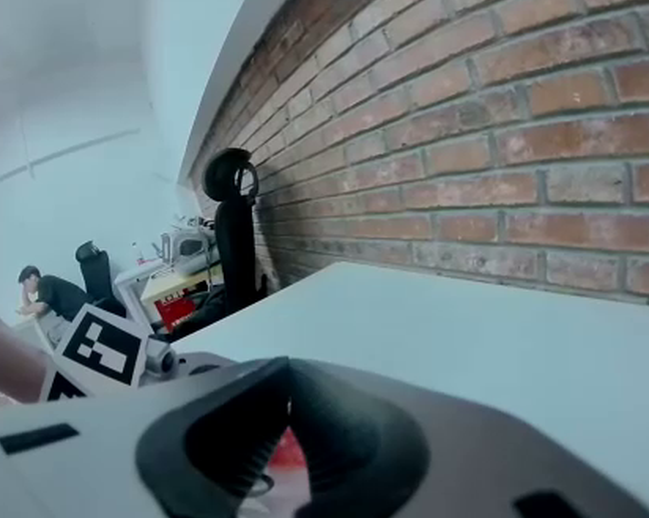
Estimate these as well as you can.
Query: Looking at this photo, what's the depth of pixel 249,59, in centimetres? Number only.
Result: 58.7
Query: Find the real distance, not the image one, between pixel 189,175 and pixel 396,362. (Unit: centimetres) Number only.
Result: 220.6
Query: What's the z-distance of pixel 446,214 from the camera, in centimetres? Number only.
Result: 38.2
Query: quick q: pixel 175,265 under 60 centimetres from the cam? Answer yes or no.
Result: no
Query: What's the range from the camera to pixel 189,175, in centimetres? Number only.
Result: 184.9
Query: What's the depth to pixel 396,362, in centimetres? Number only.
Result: 28.0
